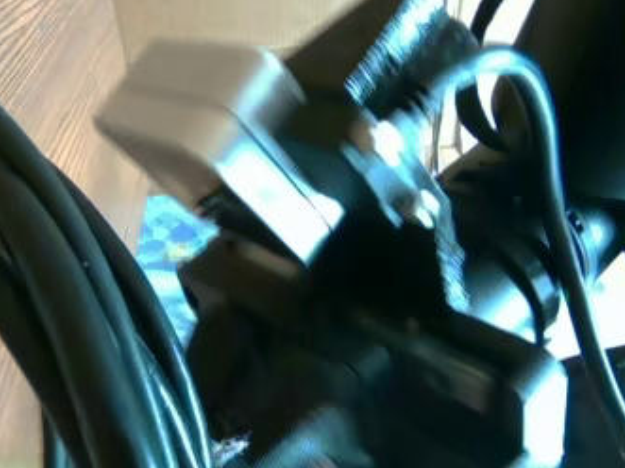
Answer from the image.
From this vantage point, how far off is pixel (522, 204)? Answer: The photo places pixel (522, 204) at a depth of 0.173 metres.
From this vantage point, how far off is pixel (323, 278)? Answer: The photo places pixel (323, 278) at a depth of 0.142 metres.
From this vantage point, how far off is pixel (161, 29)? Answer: The photo places pixel (161, 29) at a depth of 0.789 metres.
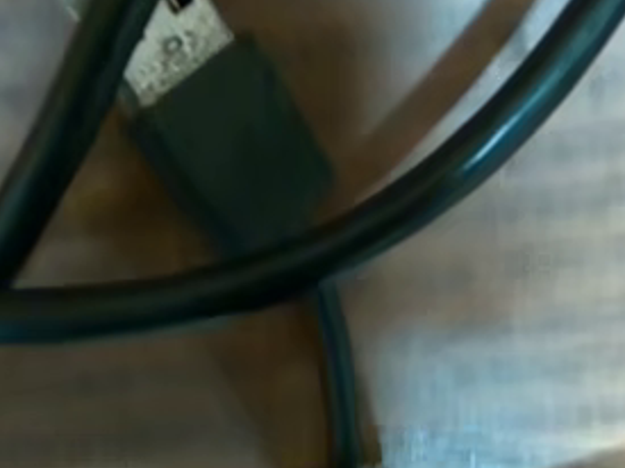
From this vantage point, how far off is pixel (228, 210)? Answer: The photo places pixel (228, 210) at a depth of 0.079 metres.
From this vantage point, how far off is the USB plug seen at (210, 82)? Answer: The photo places the USB plug seen at (210, 82) at a depth of 0.076 metres.
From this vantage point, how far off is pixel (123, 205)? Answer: The photo places pixel (123, 205) at a depth of 0.082 metres.
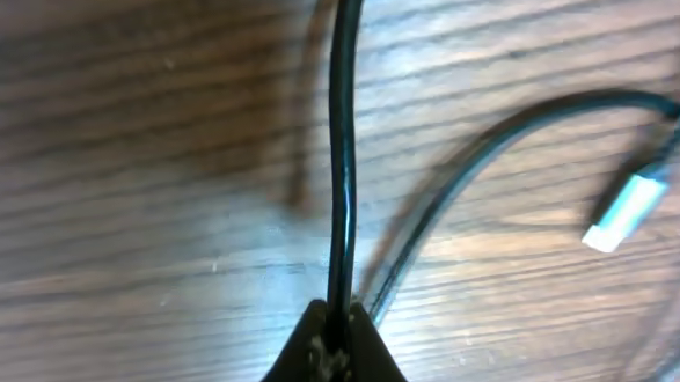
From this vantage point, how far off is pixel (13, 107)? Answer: The photo places pixel (13, 107) at a depth of 0.086 metres.
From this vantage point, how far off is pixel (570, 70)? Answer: The photo places pixel (570, 70) at a depth of 0.106 metres.
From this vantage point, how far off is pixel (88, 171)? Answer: The photo places pixel (88, 171) at a depth of 0.095 metres.
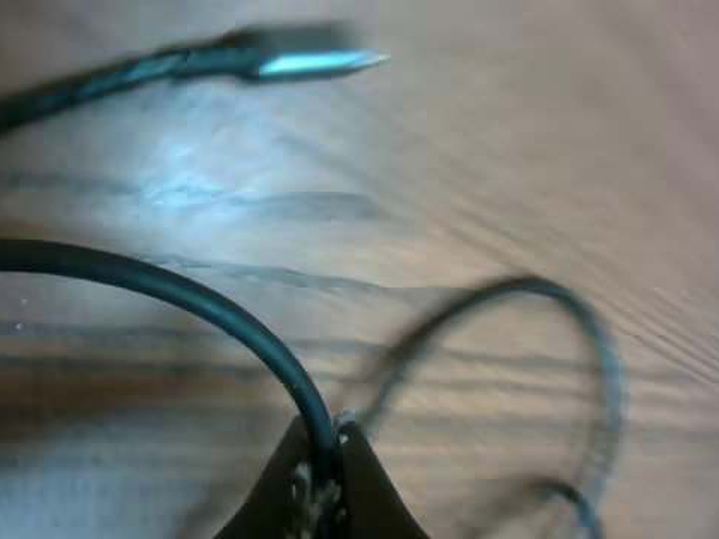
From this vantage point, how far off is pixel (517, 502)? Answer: The photo places pixel (517, 502) at a depth of 0.176 metres.
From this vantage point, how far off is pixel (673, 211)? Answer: The photo places pixel (673, 211) at a depth of 0.198 metres.
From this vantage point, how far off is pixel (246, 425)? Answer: The photo places pixel (246, 425) at a depth of 0.113 metres.
